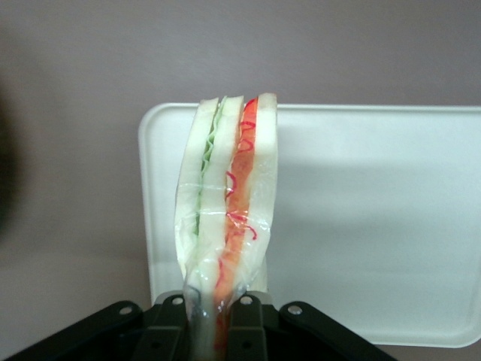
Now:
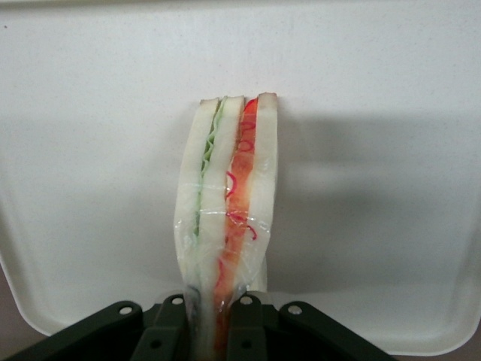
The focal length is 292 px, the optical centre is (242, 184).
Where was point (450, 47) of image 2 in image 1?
[466, 143]
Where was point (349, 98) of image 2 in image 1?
[406, 168]
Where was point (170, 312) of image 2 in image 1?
on the gripper
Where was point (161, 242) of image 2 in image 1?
[270, 258]
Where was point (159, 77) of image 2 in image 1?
[290, 150]
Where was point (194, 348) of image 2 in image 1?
on the gripper
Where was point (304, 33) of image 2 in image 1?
[383, 130]
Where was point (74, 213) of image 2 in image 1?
hidden
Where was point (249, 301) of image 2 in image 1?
on the gripper
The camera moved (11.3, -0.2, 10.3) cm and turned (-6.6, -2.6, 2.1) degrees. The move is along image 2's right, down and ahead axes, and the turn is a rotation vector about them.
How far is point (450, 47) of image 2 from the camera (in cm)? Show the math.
Same point in image 1: (466, 143)
Lens distortion: small
Without the rotation = (466, 143) rotated by (6.6, 2.6, -2.1) degrees = (492, 97)
Parallax in y = 97 - 47 = 50 px
Pixels from centre = 97 - 184 = -87 px
Depth = (focal length * move down - pixels from centre * move ahead) / parallax = (292 * (-0.2) - (-87) * 10.3) / 50 = (-58.4 - (-896.1)) / 50 = 837.7 / 50 = 16.8 cm
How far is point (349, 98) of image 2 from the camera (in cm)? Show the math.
Same point in image 1: (406, 168)
Lens distortion: small
Without the rotation = (406, 168) rotated by (6.6, 2.6, -2.1) degrees = (425, 126)
Parallax in x = 425 - 349 = 76 px
Pixels from centre = 425 - 242 = 183 px
Depth = (focal length * move right - pixels from centre * move ahead) / parallax = (292 * 11.3 - 183 * 10.3) / 76 = (3299.6 - 1884.9) / 76 = 1414.7 / 76 = 18.6 cm
